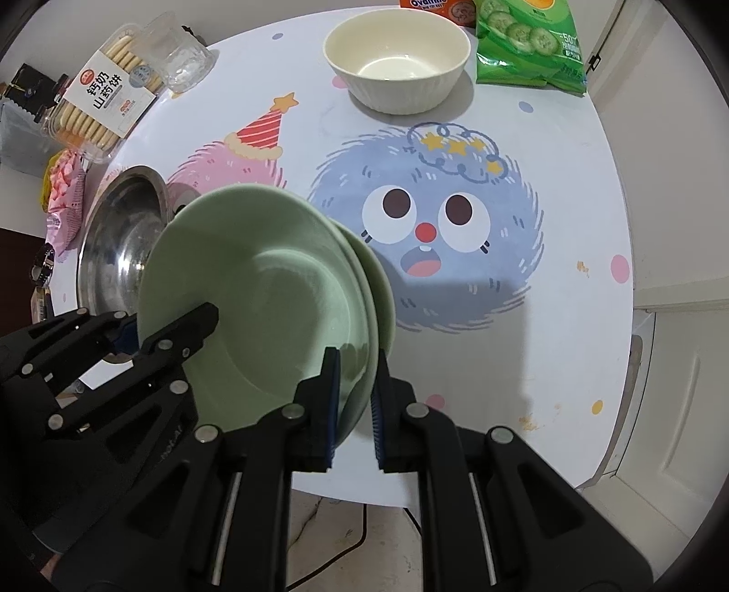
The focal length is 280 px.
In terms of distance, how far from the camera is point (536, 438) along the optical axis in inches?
6.40

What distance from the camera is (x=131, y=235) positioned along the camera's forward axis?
0.796 feet

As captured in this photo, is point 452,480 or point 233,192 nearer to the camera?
point 452,480

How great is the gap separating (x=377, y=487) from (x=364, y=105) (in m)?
0.325

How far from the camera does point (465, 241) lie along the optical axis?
188mm

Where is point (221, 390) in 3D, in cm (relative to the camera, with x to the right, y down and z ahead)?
(-7.6, 6.0, 14.2)

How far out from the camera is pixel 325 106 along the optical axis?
0.221 m

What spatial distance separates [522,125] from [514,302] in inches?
6.20

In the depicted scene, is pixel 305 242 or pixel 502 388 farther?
pixel 502 388

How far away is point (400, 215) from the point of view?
0.651 feet

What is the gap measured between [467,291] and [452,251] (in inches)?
1.20

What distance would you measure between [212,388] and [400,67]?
1.006 ft

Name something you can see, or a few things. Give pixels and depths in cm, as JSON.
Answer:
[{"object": "cartoon-printed table", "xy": [569, 181], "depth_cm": 17.3}]

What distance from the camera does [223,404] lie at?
0.453ft

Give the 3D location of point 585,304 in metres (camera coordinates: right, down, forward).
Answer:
(0.184, 0.015, 0.164)

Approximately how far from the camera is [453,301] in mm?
186

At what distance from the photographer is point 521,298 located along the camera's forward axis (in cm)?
17.7

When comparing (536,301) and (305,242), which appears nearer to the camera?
(305,242)
